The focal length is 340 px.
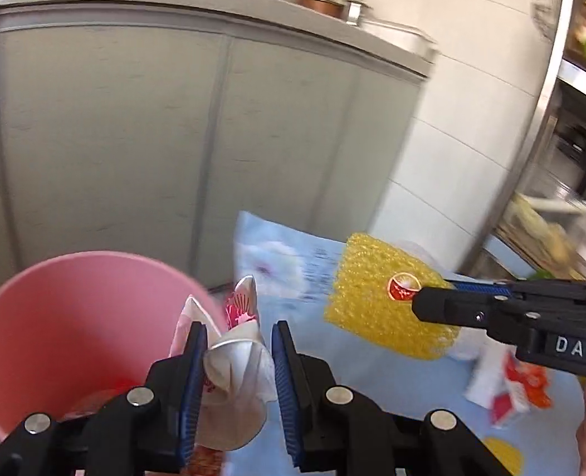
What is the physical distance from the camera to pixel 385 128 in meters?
1.023

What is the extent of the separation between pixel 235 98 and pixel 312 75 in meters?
0.203

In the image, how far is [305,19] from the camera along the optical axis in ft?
1.959

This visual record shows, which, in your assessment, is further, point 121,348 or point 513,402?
point 121,348

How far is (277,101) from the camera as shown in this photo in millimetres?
695

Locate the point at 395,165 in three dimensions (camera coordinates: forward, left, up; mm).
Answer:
(1197, -377, 263)

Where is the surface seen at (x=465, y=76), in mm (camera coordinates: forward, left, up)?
(918, -573, 510)

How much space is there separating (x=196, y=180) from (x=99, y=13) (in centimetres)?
38.7

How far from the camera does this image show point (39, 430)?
5.2 centimetres

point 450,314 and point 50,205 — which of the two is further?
point 50,205

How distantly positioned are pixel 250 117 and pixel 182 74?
0.603ft

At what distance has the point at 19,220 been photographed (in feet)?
1.482

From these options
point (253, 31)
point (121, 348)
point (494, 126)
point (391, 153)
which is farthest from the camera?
point (391, 153)

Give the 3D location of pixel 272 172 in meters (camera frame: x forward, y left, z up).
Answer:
(0.810, 0.048, 0.155)

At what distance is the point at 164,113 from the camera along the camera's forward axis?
545 mm

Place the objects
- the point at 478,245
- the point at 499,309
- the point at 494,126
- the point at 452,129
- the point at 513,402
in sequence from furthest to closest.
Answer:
the point at 452,129 → the point at 494,126 → the point at 478,245 → the point at 513,402 → the point at 499,309

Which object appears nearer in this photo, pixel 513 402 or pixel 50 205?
pixel 513 402

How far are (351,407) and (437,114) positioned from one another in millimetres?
1164

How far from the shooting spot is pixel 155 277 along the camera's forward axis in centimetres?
31.6

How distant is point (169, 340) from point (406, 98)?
100.9cm

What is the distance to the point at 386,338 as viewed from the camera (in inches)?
7.00

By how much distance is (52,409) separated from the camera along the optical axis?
28.6 cm

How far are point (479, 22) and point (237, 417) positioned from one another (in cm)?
120.4
